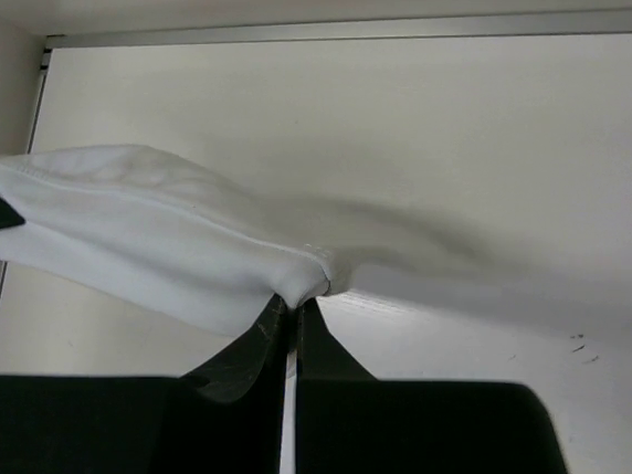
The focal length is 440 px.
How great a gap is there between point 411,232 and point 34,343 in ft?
1.94

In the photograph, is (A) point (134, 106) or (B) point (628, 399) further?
(A) point (134, 106)

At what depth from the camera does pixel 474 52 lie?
0.46 metres

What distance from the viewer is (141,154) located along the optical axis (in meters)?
0.25

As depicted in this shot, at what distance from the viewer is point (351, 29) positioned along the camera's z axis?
50.9 centimetres

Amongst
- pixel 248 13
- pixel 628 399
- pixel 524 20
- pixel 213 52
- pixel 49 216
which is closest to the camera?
pixel 49 216

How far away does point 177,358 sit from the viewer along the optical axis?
0.55 metres

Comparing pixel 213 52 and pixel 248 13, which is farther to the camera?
pixel 213 52

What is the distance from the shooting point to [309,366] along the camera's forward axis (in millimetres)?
84

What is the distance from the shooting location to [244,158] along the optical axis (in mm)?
545

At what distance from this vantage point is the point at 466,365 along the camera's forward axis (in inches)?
16.67

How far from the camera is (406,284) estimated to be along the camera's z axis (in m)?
0.45

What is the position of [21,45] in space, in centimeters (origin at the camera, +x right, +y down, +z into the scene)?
(-49.7, -32.2, 72.4)

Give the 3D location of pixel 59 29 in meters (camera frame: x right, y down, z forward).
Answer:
(-0.416, -0.336, 0.696)

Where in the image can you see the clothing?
[159, 248]

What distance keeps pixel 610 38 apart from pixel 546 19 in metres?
0.06

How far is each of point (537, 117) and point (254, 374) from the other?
0.44 m

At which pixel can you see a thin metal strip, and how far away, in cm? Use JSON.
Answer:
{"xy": [336, 31], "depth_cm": 51.6}

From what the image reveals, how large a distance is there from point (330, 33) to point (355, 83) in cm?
7.4
